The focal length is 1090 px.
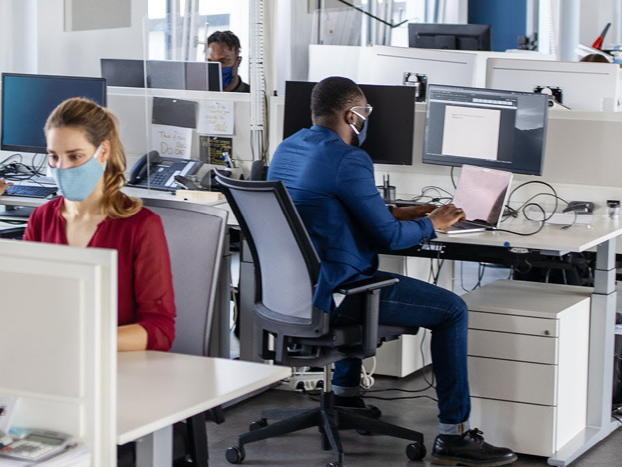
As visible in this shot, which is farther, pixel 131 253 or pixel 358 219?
pixel 358 219

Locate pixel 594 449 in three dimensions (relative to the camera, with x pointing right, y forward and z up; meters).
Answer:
(0.94, 3.66, -0.72)

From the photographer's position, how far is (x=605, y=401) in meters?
3.73

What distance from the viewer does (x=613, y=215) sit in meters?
3.79

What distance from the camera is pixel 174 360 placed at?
2148mm

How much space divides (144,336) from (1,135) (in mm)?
2635

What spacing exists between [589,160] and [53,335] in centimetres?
272

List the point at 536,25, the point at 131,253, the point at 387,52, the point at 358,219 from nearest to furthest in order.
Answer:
the point at 131,253 < the point at 358,219 < the point at 387,52 < the point at 536,25

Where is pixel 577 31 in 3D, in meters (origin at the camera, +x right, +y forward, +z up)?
(2.36, 9.74, 1.80)

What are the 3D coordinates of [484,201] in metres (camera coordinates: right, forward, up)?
(0.58, 3.68, 0.11)

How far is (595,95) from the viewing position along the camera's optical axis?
14.4 feet

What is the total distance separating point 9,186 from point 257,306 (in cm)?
144

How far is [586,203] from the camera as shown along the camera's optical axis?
3.87 meters

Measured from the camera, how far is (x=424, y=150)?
13.4 ft

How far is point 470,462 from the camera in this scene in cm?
343

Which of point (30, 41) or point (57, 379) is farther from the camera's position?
point (30, 41)

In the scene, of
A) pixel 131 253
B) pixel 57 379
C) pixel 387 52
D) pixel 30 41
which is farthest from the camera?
pixel 30 41

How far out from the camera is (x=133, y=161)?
4.65m

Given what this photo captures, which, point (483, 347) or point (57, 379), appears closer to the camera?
point (57, 379)

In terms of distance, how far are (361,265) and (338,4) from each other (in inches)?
187

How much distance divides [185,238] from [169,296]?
0.25 metres

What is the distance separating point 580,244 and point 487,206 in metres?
0.43

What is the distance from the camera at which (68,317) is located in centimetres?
157
